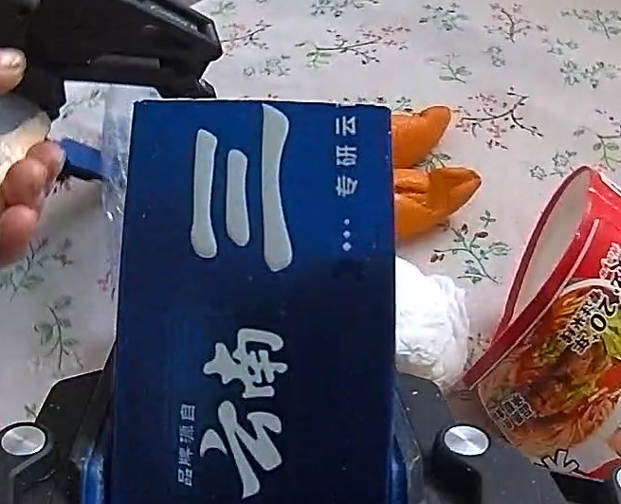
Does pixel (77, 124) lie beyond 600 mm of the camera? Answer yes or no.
No.
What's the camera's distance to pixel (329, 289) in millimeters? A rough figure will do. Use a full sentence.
The estimated depth of pixel (329, 289) from the camera is 85 mm.
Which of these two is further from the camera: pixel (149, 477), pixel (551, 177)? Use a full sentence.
Of pixel (149, 477) and pixel (551, 177), the more distant from the viewpoint is pixel (551, 177).
